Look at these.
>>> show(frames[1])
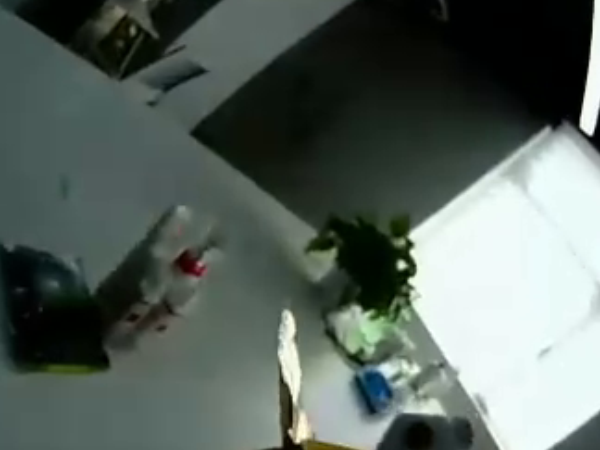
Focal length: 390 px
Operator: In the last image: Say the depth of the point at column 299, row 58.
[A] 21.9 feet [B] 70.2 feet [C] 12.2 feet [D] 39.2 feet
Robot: C
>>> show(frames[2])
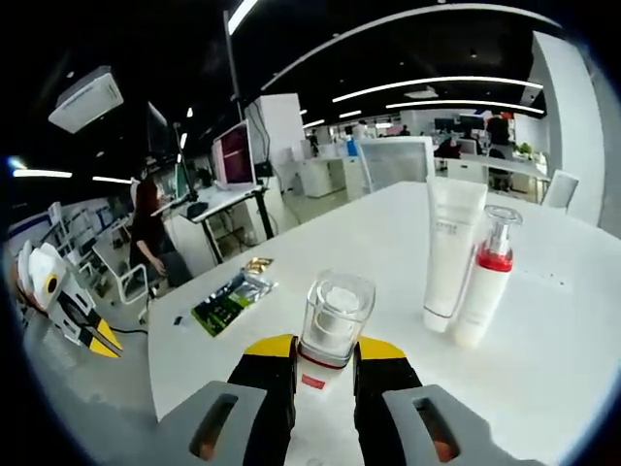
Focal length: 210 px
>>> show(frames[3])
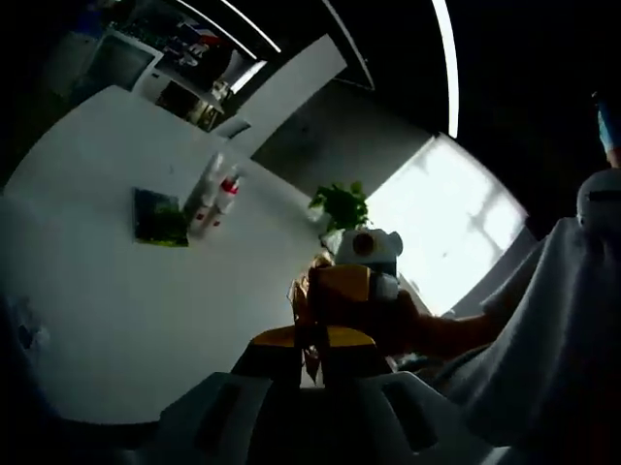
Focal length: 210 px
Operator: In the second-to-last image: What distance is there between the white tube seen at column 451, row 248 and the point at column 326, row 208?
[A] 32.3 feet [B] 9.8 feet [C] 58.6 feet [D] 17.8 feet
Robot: B
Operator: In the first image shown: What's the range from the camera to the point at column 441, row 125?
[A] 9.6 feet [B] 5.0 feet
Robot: A
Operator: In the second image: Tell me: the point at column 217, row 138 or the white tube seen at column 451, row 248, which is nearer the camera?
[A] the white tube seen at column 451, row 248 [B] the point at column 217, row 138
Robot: A
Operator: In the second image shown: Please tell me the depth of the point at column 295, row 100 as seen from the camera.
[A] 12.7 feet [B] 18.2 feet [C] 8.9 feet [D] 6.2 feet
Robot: A
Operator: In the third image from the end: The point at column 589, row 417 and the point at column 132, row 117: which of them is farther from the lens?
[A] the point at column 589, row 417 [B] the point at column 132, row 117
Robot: A
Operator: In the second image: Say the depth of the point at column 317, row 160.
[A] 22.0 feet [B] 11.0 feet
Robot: B
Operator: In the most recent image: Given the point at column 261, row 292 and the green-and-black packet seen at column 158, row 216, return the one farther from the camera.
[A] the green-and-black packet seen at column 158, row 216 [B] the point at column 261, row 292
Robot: B
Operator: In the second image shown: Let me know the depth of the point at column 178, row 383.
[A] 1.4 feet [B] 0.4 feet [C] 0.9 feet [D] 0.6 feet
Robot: D
